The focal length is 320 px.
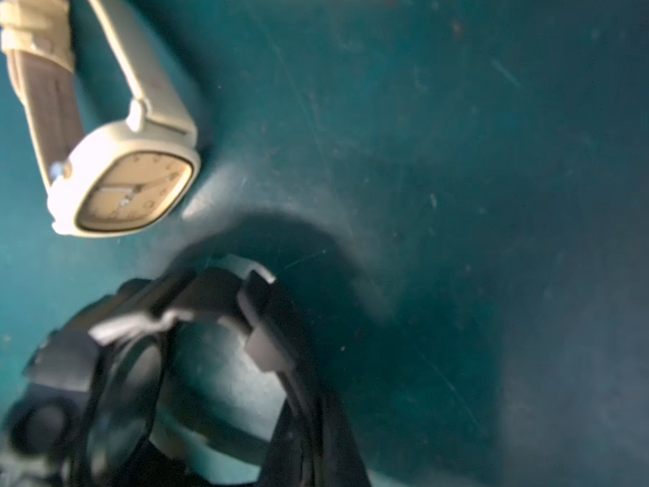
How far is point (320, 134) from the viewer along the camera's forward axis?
90mm

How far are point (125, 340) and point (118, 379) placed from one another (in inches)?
0.46

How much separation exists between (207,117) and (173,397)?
0.302ft

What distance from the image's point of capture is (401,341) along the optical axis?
0.311 feet

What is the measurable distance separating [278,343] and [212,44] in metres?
0.081

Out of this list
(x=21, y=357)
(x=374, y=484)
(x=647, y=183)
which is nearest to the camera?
(x=647, y=183)

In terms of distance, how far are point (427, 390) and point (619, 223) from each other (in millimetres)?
61

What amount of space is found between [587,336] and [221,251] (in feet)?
0.333

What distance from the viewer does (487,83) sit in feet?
0.265

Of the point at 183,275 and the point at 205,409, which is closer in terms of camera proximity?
the point at 183,275

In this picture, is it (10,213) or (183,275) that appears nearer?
(183,275)

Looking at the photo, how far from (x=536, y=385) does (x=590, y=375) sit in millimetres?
12

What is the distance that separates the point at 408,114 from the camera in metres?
0.085

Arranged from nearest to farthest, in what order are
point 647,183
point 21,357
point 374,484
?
1. point 647,183
2. point 374,484
3. point 21,357

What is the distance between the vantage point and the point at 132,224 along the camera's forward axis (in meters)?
0.094

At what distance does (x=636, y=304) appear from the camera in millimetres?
82

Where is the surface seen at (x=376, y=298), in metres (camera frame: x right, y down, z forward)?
(0.015, 0.015, 0.094)

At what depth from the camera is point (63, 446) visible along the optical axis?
0.064m

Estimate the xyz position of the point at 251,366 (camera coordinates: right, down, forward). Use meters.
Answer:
(-0.025, 0.038, 0.106)

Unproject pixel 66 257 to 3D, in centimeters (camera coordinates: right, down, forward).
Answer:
(-9.8, 0.5, 11.5)

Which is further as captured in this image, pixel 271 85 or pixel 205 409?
pixel 205 409

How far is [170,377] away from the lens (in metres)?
0.113

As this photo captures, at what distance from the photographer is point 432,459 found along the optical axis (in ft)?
0.324
